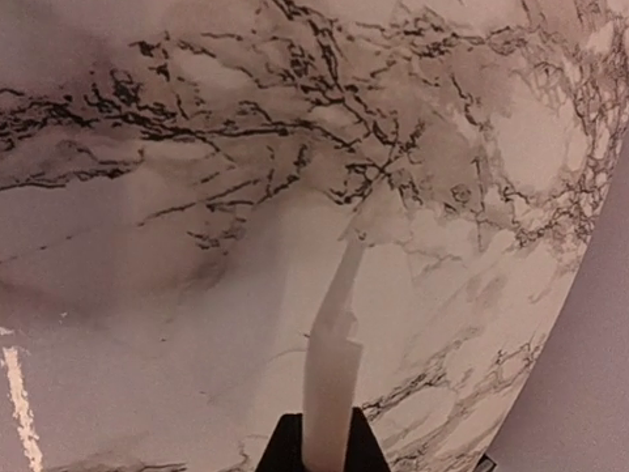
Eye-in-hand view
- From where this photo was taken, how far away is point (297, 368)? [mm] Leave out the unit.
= 151
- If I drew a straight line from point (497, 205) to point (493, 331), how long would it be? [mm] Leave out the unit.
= 93
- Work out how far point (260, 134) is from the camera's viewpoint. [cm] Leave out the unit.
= 10
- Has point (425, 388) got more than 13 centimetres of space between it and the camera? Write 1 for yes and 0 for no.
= 1
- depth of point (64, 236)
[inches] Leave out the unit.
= 3
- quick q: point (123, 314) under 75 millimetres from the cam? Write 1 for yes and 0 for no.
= 0
